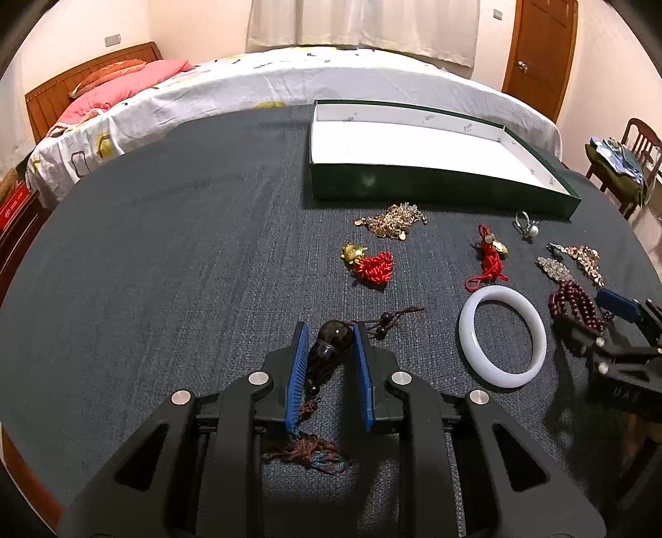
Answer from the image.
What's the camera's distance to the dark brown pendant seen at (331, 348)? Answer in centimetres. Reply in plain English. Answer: The camera is separated from the dark brown pendant seen at (331, 348) by 11.1 centimeters.
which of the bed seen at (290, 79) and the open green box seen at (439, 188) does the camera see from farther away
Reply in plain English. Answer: Of the two, the bed seen at (290, 79) and the open green box seen at (439, 188), the farther is the bed.
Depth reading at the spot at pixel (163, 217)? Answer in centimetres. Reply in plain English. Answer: The spot at pixel (163, 217) has a depth from the camera of 19.8 centimeters.
